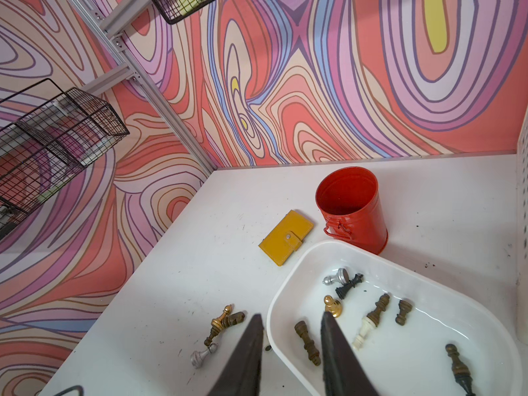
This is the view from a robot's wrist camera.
> After a horizontal mirror of the image, is the red cup found to the left or right of the silver pawn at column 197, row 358?
left
> If the red cup slid straight away from the gripper, which way would it move across this image, right or left?
right
> Taking the top-left corner as the origin, which would have the maximum y pixel coordinate, the red cup or the silver pawn?
the silver pawn
